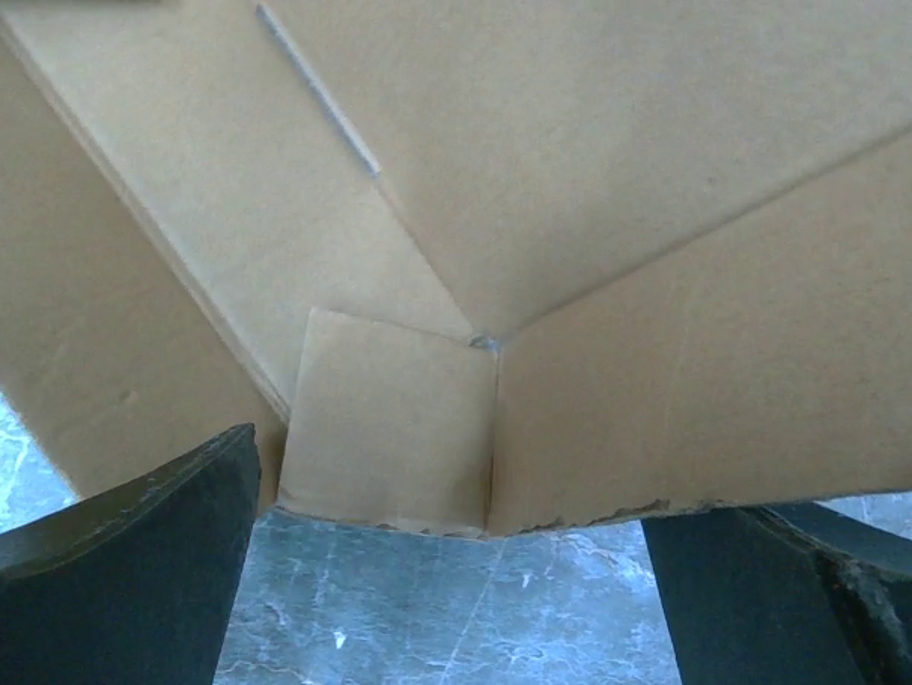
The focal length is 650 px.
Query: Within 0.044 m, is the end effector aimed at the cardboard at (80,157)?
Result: nope
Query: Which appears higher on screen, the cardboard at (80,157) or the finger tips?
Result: the cardboard at (80,157)
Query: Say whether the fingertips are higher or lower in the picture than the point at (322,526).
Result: higher
